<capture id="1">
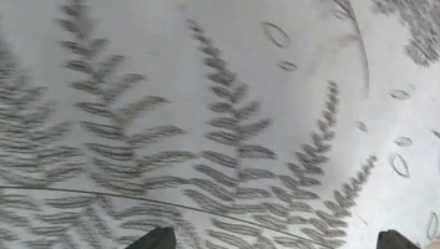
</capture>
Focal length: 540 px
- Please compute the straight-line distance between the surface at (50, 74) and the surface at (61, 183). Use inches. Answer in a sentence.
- Going straight from the surface at (50, 74) to the surface at (61, 183) covers 1.1 inches.
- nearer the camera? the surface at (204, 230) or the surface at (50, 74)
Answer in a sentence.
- The nearer to the camera, of the surface at (204, 230) and the surface at (50, 74), is the surface at (50, 74).
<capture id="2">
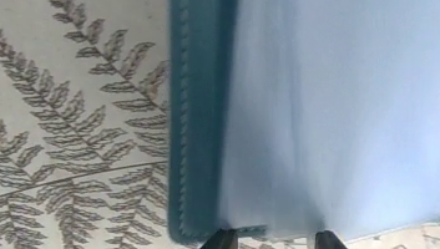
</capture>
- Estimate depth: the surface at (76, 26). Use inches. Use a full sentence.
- The distance from the camera to the surface at (76, 26) comes out to 5.4 inches.
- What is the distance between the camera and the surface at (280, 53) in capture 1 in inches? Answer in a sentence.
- Relative to the camera, the surface at (280, 53) in capture 1 sits at a depth of 5.8 inches.
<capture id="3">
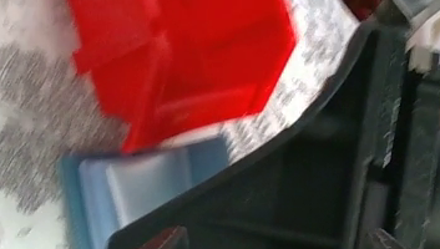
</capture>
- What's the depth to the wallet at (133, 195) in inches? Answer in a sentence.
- Along the camera's viewing axis, the wallet at (133, 195) is 12.9 inches out.
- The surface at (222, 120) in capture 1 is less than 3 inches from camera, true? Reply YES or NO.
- NO
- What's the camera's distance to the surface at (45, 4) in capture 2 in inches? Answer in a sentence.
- The surface at (45, 4) in capture 2 is at a depth of 5.3 inches.
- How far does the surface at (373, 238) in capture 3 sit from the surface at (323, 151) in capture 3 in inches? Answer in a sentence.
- The distance of the surface at (323, 151) in capture 3 from the surface at (373, 238) in capture 3 is about 2.0 inches.
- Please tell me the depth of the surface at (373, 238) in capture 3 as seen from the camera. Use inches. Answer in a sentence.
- From where the picture was taken, the surface at (373, 238) in capture 3 is about 5.3 inches away.
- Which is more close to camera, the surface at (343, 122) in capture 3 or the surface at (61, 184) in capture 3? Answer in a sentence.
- Looking at the surface at (343, 122) in capture 3 and the surface at (61, 184) in capture 3, the camera sits closer to the surface at (343, 122) in capture 3.
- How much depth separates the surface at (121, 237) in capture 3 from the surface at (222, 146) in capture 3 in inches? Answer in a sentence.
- Taking the surface at (121, 237) in capture 3 as the reference, the surface at (222, 146) in capture 3 is farther away by 7.0 inches.
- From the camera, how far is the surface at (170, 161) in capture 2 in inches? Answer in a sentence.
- Looking through the camera, the surface at (170, 161) in capture 2 is about 6.0 inches away.
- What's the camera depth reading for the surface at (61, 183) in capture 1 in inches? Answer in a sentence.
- From the lens, the surface at (61, 183) in capture 1 is about 5.7 inches away.
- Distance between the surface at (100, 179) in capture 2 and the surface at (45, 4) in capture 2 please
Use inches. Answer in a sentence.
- In the real scene, the surface at (100, 179) in capture 2 and the surface at (45, 4) in capture 2 are separated by 1.9 inches, point to point.
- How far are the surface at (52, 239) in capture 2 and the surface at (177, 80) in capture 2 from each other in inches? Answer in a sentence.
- The vector from the surface at (52, 239) in capture 2 to the surface at (177, 80) in capture 2 has a length of 2.5 inches.
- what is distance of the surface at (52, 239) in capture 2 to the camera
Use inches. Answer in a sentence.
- The estimated depth of the surface at (52, 239) in capture 2 from the camera is 6.4 inches.
